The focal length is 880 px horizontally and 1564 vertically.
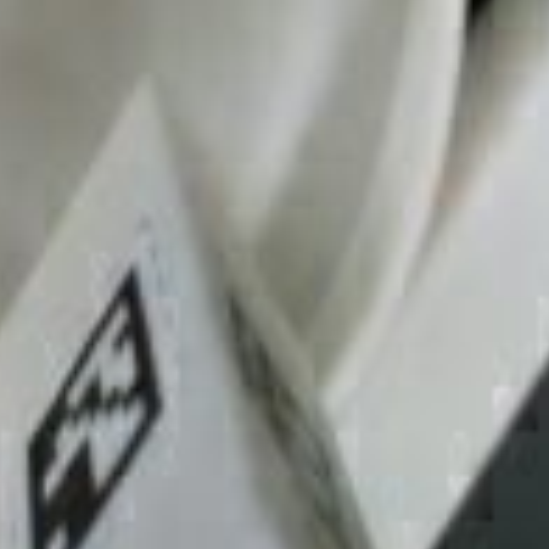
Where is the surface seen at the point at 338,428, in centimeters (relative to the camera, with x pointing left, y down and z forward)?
(-1.0, 1.4, 14.1)

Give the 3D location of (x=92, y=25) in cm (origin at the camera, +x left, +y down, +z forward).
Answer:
(3.0, -2.3, 14.5)

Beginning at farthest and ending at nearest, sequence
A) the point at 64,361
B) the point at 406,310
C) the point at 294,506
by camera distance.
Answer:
the point at 406,310
the point at 64,361
the point at 294,506

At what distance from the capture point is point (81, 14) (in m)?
0.145

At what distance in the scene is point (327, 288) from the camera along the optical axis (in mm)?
146

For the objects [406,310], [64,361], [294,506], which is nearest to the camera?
[294,506]

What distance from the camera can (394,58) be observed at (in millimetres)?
146

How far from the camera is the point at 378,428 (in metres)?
0.142

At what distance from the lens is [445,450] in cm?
14.4

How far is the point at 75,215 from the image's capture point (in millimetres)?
122

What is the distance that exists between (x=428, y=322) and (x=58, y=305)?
5.7 cm

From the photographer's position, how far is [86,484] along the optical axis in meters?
0.097

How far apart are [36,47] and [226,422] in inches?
2.98

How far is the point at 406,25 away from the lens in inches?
5.66

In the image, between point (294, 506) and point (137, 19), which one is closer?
point (294, 506)

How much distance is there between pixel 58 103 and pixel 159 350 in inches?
2.28

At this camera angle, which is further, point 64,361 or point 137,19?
point 137,19

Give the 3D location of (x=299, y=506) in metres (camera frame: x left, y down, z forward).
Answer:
(-0.002, 0.013, 0.088)

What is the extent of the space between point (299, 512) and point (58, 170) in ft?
0.252

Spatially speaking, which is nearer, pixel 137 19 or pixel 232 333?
pixel 232 333

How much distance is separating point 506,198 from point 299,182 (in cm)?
3.4

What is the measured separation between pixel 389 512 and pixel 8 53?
0.075 meters

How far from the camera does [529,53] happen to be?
0.142 meters
